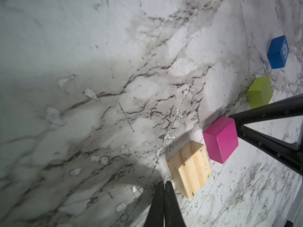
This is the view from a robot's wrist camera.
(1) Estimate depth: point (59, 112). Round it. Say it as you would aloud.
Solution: Seven centimetres.
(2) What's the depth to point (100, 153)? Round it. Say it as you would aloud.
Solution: Eight centimetres.
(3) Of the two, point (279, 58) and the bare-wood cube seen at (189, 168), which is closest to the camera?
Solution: The bare-wood cube seen at (189, 168).
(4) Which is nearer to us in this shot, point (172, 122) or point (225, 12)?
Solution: Point (172, 122).
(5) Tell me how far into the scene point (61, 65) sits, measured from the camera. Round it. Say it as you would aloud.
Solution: Seven centimetres.
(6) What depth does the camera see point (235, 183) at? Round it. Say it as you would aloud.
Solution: Fifteen centimetres.
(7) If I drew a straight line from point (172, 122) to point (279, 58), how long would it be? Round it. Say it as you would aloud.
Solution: Twenty centimetres.
